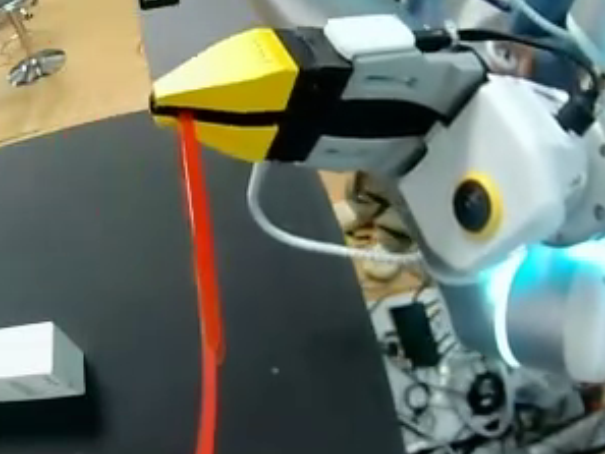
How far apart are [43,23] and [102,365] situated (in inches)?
121.68

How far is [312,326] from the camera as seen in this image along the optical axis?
57.2 centimetres

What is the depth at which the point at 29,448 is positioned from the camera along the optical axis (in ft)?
1.363

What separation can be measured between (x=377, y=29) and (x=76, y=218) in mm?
617

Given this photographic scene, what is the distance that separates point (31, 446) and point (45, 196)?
1.389 feet

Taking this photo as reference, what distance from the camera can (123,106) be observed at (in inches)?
77.78

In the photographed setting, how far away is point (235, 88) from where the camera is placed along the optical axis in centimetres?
14.1

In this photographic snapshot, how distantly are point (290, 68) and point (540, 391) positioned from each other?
132.9cm

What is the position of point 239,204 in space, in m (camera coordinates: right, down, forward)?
(-0.098, -0.035, 0.672)

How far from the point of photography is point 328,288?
608 millimetres

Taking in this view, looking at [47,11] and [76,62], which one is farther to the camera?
[47,11]

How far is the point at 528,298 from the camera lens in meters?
0.279

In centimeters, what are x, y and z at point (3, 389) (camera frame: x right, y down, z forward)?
(-35.5, 18.9, 39.8)

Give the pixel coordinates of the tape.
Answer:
(204, 288)

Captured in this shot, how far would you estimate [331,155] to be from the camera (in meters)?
0.194

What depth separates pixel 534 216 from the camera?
153 millimetres

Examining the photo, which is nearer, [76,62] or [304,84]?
[304,84]

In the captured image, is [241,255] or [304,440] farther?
[241,255]
